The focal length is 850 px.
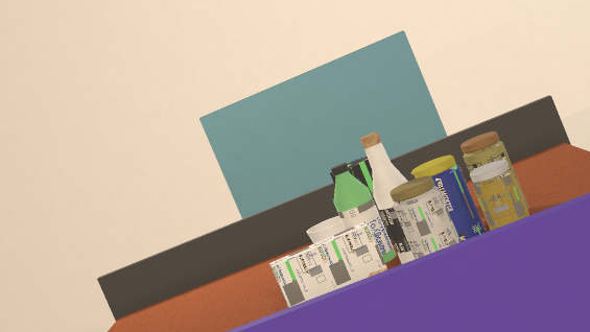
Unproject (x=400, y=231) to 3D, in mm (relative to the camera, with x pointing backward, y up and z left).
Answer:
(-1350, -102, -165)

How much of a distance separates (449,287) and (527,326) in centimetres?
8.9

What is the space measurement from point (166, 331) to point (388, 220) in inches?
22.16

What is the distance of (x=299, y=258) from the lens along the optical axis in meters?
1.41

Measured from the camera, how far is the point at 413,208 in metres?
1.25

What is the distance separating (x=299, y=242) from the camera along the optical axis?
1.97 metres

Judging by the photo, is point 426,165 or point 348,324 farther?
point 426,165

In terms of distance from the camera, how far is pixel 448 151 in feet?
6.31

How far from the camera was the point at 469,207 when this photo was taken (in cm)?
140.9

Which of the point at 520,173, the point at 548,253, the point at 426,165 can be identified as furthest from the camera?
the point at 520,173

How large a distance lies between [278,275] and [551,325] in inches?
22.97

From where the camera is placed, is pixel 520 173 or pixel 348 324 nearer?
pixel 348 324

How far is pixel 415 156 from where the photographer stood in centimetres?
192.9

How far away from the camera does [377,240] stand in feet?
4.94

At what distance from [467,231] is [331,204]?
22.85 inches

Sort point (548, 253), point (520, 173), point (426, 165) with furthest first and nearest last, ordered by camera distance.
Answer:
point (520, 173), point (426, 165), point (548, 253)

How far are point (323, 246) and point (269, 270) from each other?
17.32 inches

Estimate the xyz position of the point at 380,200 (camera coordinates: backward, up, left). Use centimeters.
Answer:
(-135.3, -5.5, -13.4)

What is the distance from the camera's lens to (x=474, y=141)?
4.734ft

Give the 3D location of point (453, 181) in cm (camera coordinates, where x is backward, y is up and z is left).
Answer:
(-139.9, -2.4, -25.6)

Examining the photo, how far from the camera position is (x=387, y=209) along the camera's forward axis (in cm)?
135.0

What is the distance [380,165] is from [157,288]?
84.3 centimetres
